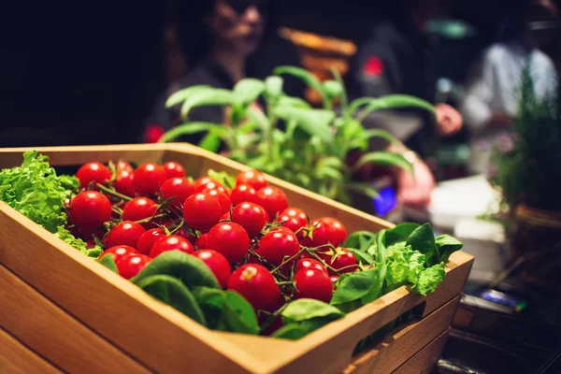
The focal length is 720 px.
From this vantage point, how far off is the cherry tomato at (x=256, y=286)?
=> Roughly 45.7 cm
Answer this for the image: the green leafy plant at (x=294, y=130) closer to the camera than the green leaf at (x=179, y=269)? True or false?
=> False
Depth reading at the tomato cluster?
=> Roughly 50.6 cm
